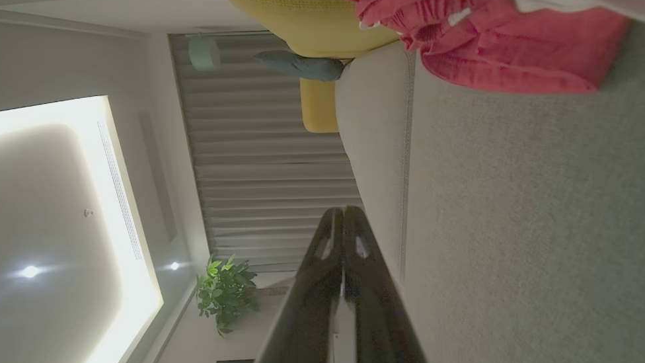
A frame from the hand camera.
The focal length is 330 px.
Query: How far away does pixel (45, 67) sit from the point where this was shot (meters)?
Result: About 2.4 metres
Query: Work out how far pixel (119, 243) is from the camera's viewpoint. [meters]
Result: About 3.0 metres
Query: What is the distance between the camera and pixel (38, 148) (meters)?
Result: About 2.2 metres
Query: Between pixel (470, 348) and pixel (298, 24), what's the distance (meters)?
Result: About 0.5 metres
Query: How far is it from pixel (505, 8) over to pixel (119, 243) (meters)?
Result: About 3.5 metres
